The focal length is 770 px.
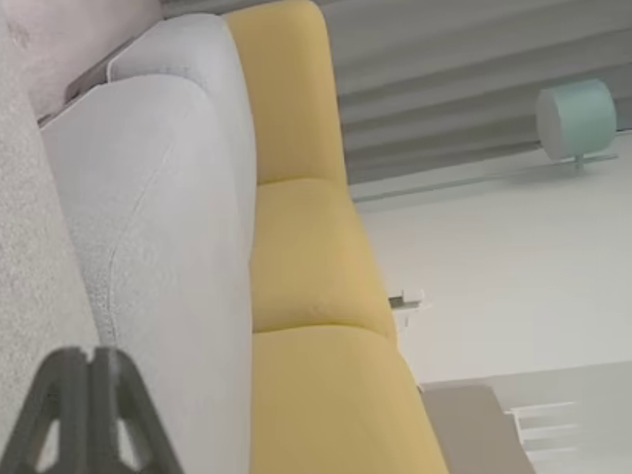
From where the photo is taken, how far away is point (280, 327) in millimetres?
1840

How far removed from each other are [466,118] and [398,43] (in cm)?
46.0

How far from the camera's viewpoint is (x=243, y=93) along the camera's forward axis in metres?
2.414

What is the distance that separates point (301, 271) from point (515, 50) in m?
2.041

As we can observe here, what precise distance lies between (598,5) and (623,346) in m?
1.978

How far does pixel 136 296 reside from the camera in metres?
0.654

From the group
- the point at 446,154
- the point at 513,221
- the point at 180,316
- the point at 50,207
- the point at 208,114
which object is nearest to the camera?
the point at 50,207

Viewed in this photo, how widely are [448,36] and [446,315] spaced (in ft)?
5.328

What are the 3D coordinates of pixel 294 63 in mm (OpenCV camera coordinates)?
(-83, -597, 2804)

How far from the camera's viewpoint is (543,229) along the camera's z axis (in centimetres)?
298.9

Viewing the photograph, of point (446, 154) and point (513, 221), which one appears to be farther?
point (446, 154)

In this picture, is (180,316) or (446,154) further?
(446,154)

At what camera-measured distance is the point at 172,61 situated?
174.6cm

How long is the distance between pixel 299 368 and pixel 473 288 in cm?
109.8

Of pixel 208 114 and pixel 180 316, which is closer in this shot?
pixel 180 316

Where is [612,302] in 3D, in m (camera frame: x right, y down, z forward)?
(0.783, 0.189, 2.400)

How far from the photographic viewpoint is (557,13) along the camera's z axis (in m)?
3.665

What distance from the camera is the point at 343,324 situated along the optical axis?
181.1 centimetres

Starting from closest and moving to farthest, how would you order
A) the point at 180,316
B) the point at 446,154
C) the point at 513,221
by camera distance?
the point at 180,316
the point at 513,221
the point at 446,154

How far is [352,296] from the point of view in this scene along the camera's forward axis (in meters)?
1.905

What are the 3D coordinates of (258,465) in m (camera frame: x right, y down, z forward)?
(-0.090, 0.383, 1.291)

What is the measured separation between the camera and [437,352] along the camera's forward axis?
2.246 m

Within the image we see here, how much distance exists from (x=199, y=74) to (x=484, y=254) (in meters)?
1.451
